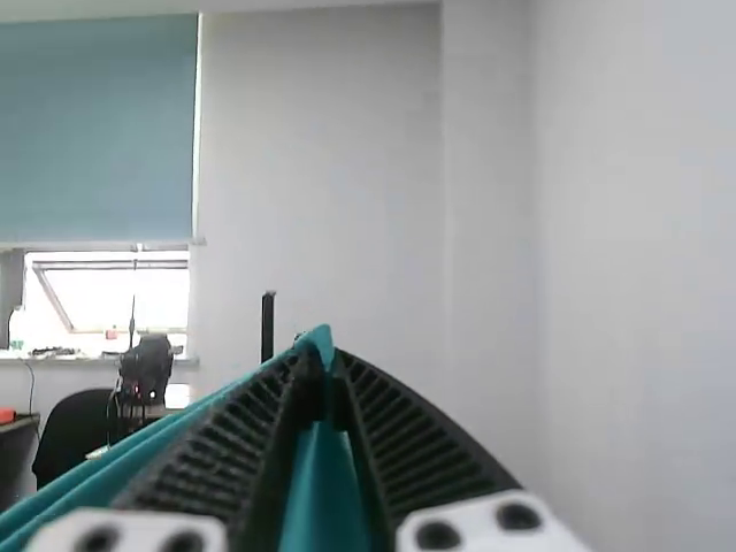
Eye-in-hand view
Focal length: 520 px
> If I'm looking through this camera, how far away is the spot at pixel (x=284, y=81)? Roughly is fine.
1.4m.
> Please tell me the depth of the spot at pixel (x=403, y=284) as seen from the camera. Roughly is fine.
1.4m.
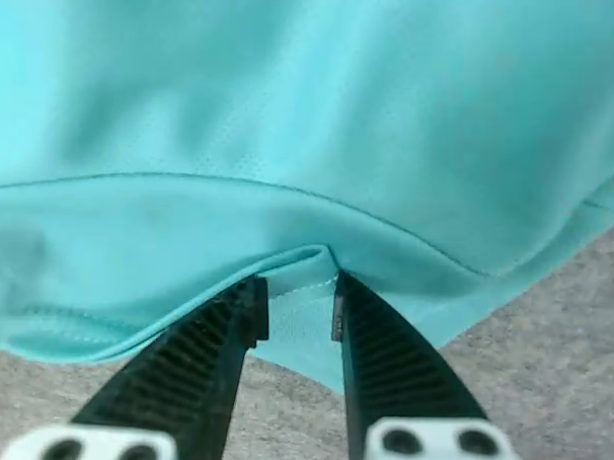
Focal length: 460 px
> If I'm looking through this camera, how far away is the spot at pixel (x=508, y=424)? Roughly is fine.
0.2m.
> Please tell me the depth of the spot at pixel (x=545, y=111) as seen from the camera. Roughly is fine.
0.1m.
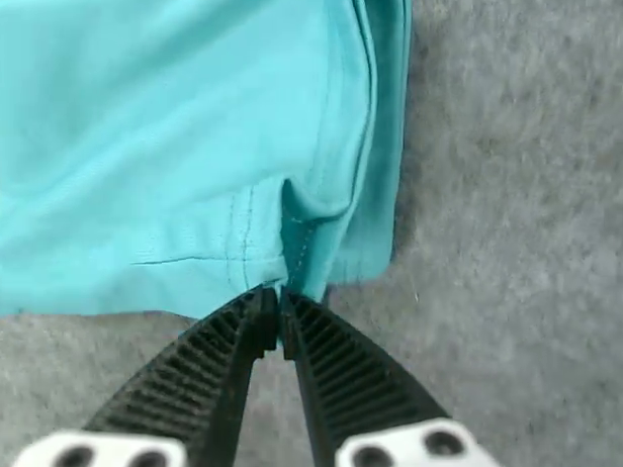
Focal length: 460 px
> If I'm looking through this camera, how far away is the spot at pixel (x=573, y=19)? Roughly is fine.
0.2m.
> Please tell me the depth of the spot at pixel (x=379, y=259) as seen from the camera. Roughly is fine.
0.2m.
